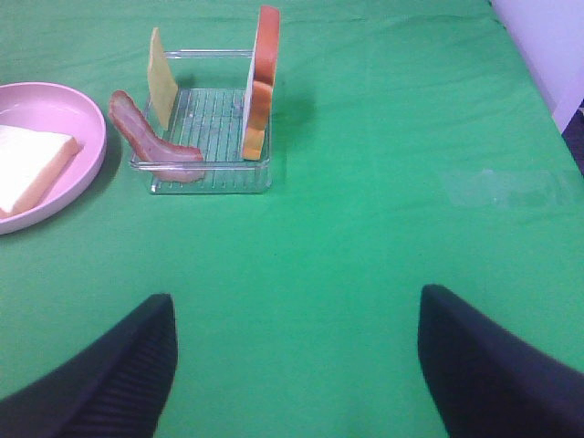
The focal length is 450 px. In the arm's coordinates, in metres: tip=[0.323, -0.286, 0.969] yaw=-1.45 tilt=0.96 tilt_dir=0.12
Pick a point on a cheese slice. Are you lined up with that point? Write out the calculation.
Cheese slice: at (33, 155)
Spot straight below the gripper: below the image
Error right in the image ≈ -0.251 m
Error up in the image ≈ 0.259 m
Image right, in the arm's axes = (cos(yaw), sin(yaw)) = (cos(-1.45), sin(-1.45)) = (0.121, -0.993)
Image up, in the arm's axes = (-sin(yaw), cos(yaw)) = (0.993, 0.121)
Move = error right × image right + error up × image up = -0.251 × (0.121, -0.993) + 0.259 × (0.993, 0.121) = (0.227, 0.281) m
New position = tip + move = (0.323, -0.286) + (0.227, 0.281) = (0.550, -0.005) m
Distance to move = √(0.227² + 0.281²) = 0.361 m
Lined up (within 0.02 m)? 0.361 ≥ 0.02, so no
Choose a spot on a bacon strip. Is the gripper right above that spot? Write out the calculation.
Bacon strip: at (149, 146)
Spot straight below the gripper: below the image
Error right in the image ≈ -0.132 m
Error up in the image ≈ 0.257 m
Image right, in the arm's axes = (cos(yaw), sin(yaw)) = (cos(-1.45), sin(-1.45)) = (0.121, -0.993)
Image up, in the arm's axes = (-sin(yaw), cos(yaw)) = (0.993, 0.121)
Move = error right × image right + error up × image up = -0.132 × (0.121, -0.993) + 0.257 × (0.993, 0.121) = (0.239, 0.162) m
New position = tip + move = (0.323, -0.286) + (0.239, 0.162) = (0.562, -0.124) m
Distance to move = √(0.239² + 0.162²) = 0.289 m
Lined up (within 0.02 m)? 0.289 ≥ 0.02, so no
